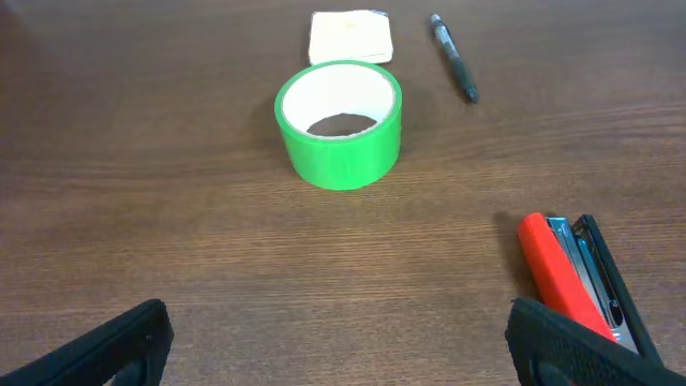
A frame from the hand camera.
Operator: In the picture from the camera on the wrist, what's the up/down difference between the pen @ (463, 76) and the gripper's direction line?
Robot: On the wrist cam picture, the pen @ (463, 76) is away from where the fingers aim, vertically, by 3.0 centimeters up.
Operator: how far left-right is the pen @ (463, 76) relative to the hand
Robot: The lateral shift required before the jaws line up with the pen @ (463, 76) is 10.6 centimeters to the right.
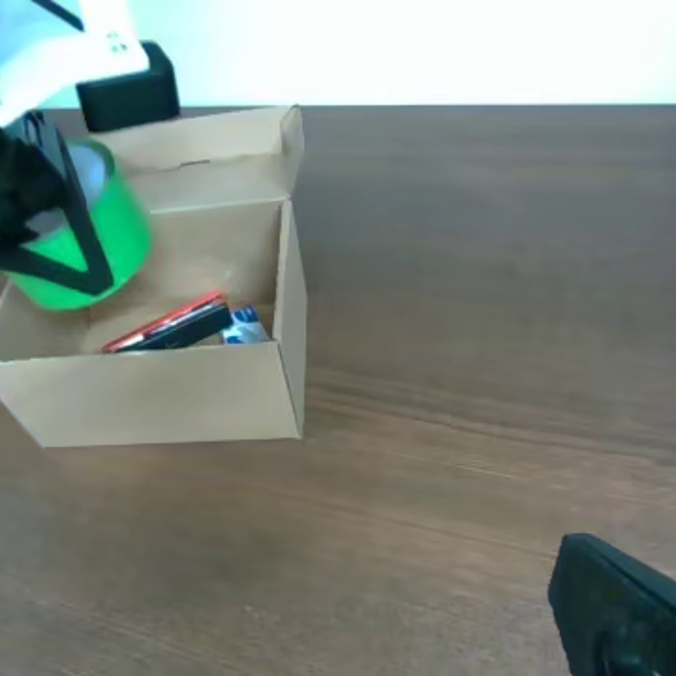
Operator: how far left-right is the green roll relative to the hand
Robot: The lateral shift required before the jaws line up with the green roll is 8.4 centimeters to the left.
